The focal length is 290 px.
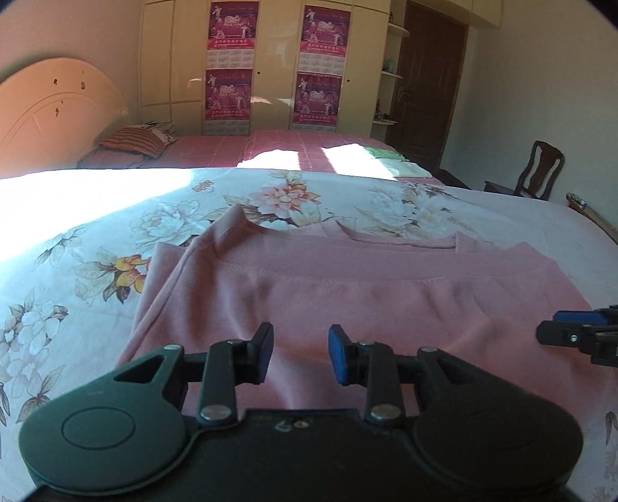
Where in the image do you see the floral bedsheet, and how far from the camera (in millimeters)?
[97,247], 269 millimeters

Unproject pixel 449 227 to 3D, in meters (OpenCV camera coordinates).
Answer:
(0.215, -0.052, 0.383)

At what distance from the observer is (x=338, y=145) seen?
1645mm

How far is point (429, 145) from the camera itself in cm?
304.2

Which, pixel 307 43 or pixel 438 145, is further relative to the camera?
pixel 438 145

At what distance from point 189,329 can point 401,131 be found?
331.7 centimetres

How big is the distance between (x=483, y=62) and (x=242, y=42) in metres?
2.591

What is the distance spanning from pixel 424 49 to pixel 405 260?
3.310m

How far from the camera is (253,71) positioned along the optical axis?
77.67 inches

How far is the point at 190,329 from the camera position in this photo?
0.198m

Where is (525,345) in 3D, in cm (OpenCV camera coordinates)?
(20.3, 7.6, 19.6)

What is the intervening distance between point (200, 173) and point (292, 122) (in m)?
2.155

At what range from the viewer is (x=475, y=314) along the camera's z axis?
0.226 m

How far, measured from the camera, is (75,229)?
11.37 inches

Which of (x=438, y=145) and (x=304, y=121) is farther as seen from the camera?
(x=438, y=145)

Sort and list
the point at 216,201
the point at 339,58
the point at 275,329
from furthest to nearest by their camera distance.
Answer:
1. the point at 339,58
2. the point at 216,201
3. the point at 275,329

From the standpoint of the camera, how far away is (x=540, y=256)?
338mm

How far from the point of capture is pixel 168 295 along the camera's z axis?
0.719 ft
